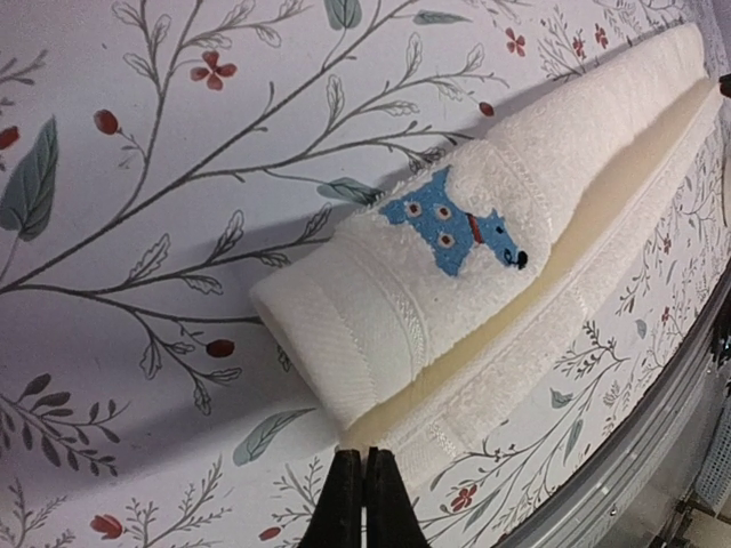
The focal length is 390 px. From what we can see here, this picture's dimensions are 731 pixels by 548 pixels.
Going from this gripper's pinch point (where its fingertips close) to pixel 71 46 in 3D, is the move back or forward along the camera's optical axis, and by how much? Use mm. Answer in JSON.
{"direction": "back", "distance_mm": 19}

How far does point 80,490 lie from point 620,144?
0.28 meters

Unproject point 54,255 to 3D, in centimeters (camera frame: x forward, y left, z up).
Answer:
(8.2, 8.2, 0.4)

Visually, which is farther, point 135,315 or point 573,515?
point 573,515

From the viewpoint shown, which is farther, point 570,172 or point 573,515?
point 573,515

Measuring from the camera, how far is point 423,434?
4.35 inches

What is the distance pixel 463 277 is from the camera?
11.3 centimetres

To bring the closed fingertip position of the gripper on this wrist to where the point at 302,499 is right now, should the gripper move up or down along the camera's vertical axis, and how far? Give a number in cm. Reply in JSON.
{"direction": "down", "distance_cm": 3.3}

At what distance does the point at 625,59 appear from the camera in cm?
18.0

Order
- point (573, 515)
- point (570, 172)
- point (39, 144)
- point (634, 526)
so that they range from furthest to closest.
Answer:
point (634, 526)
point (573, 515)
point (570, 172)
point (39, 144)

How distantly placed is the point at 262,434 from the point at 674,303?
34.5 cm

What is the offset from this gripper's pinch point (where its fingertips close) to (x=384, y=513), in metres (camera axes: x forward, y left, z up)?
(-0.029, -0.004, 0.005)

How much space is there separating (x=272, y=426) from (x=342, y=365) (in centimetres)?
3.9

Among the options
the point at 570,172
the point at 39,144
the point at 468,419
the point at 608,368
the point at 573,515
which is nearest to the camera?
the point at 39,144

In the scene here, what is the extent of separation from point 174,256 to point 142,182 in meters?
0.02

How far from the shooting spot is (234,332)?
10.8cm

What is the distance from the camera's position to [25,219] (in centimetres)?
7.7

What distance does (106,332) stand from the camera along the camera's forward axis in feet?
0.30

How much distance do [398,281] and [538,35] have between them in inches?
5.68

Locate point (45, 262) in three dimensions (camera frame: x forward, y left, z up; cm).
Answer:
(8.1, 8.5, 0.2)

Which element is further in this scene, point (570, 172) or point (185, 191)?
point (570, 172)

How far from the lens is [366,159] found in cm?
11.9

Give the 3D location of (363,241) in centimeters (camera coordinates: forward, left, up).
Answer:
(10.6, -0.1, 0.7)

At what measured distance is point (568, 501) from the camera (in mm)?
228

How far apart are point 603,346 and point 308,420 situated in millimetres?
186

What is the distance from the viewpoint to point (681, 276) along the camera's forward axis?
0.882ft

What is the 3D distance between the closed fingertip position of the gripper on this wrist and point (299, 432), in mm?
35
